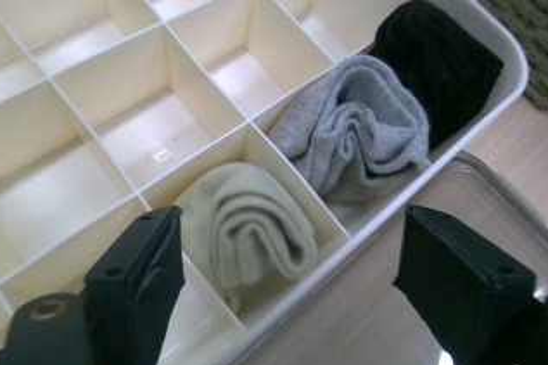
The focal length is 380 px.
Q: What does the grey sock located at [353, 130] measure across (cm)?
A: 5.4 cm
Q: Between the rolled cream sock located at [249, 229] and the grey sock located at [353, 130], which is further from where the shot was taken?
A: the grey sock
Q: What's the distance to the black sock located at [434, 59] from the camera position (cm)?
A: 16.6 cm
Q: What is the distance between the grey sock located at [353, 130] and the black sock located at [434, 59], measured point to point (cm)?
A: 5.1 cm
